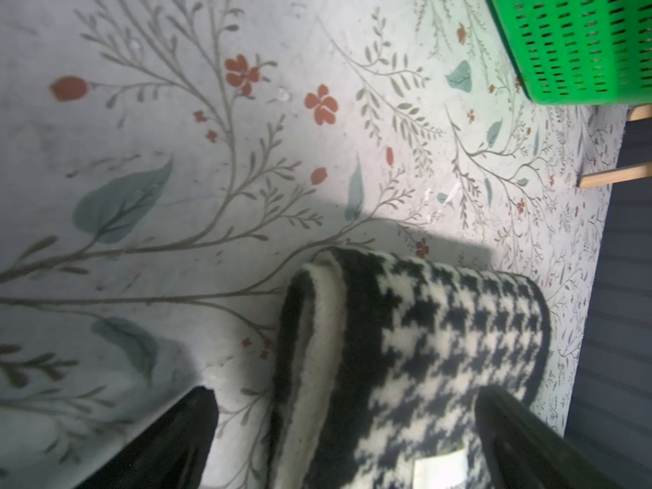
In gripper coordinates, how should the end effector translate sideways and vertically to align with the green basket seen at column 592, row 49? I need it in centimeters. 16.7cm to the right, 11.3cm up
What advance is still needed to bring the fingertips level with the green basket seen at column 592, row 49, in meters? 0.155m
